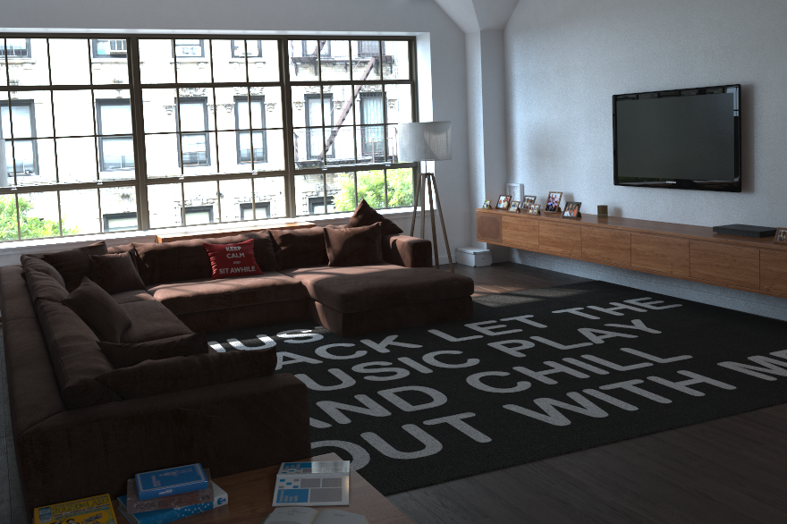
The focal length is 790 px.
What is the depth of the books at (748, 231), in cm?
585.9
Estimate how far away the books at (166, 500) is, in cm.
267.6
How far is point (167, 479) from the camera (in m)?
2.660
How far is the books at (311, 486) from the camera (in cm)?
280.5
